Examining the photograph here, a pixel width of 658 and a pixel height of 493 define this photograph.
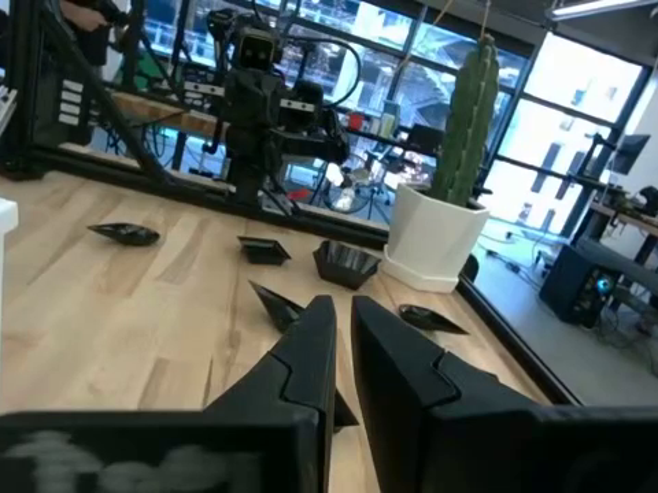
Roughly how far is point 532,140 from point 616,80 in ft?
2.960

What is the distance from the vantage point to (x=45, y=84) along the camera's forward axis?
2.168 ft

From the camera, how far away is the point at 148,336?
381mm

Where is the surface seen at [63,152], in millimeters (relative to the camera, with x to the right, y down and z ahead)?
(-442, -156, 718)

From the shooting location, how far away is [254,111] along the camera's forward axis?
0.533 meters

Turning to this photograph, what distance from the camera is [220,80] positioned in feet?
1.926

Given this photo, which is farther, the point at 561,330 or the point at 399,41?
the point at 399,41

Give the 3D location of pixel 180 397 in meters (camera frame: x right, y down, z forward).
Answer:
(-0.111, 0.113, 0.326)

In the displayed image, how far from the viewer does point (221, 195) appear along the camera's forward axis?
77.5cm

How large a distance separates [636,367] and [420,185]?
3.244m

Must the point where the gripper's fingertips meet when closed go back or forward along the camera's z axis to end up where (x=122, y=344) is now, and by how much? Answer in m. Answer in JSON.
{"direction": "forward", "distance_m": 0.251}

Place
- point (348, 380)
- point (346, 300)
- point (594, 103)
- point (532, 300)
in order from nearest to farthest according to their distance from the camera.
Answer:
1. point (348, 380)
2. point (346, 300)
3. point (532, 300)
4. point (594, 103)

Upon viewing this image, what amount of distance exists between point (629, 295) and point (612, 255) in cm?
33.9

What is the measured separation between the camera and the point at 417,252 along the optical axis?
673 millimetres

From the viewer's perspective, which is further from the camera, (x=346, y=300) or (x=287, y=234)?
(x=287, y=234)

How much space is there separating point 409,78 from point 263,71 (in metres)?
3.843

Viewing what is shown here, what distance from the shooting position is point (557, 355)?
293.3 cm

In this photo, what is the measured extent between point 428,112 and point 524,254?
5.926 feet

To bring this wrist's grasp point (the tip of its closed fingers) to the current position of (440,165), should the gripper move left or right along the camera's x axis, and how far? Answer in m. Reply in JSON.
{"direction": "right", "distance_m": 0.162}

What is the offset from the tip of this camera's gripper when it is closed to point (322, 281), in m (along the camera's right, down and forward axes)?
(-0.015, 0.029, 0.493)

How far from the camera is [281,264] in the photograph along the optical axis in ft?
2.005

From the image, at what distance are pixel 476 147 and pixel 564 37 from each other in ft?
14.695

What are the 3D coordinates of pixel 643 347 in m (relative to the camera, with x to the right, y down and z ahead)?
(2.367, 0.759, 3.419)

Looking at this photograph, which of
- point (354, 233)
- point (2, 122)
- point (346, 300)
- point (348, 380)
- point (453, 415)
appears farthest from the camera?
point (354, 233)

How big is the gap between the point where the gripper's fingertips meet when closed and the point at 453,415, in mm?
55

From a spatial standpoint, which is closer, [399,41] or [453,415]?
[453,415]

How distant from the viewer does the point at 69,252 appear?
0.469m
